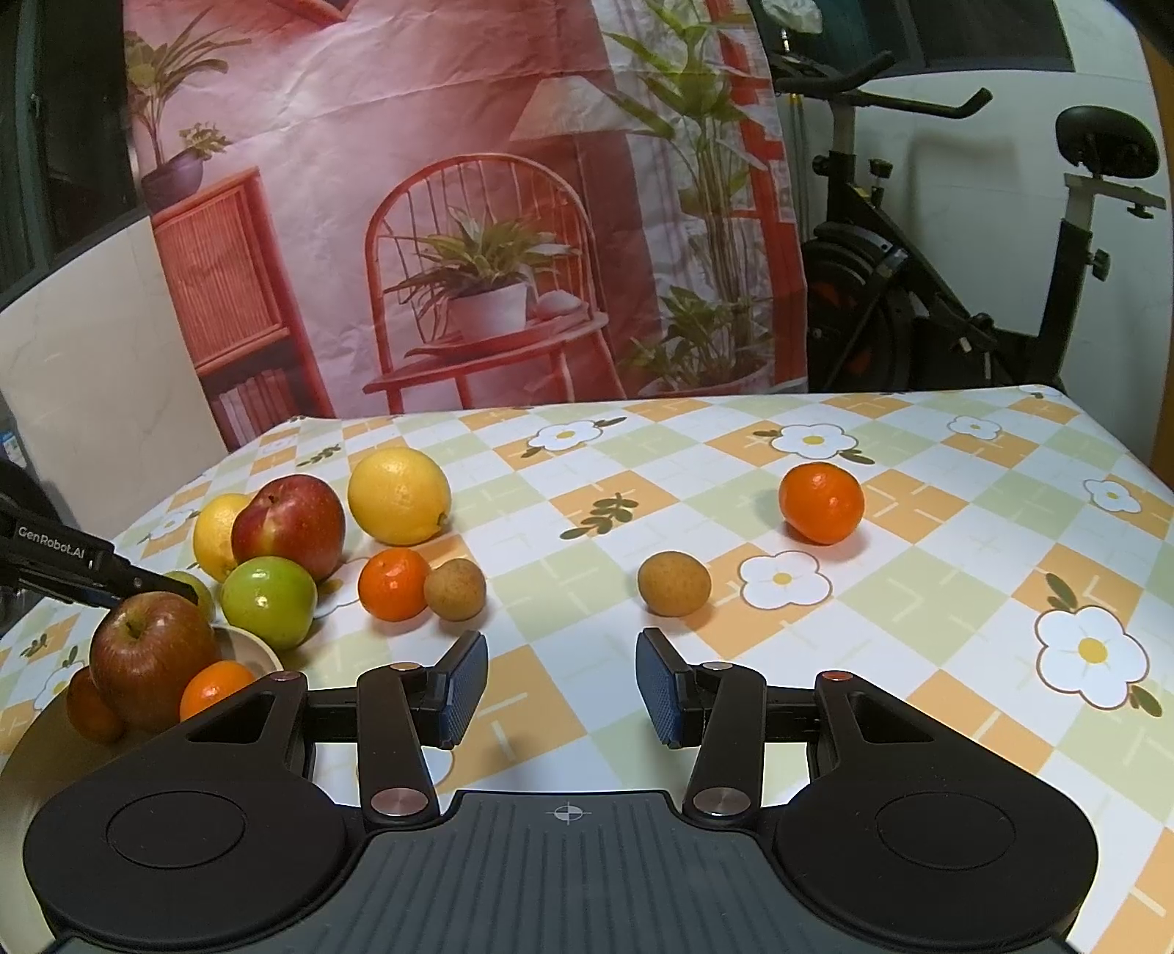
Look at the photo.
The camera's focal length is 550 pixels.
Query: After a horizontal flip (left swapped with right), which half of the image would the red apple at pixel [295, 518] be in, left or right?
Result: right
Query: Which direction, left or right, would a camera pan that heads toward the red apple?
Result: left
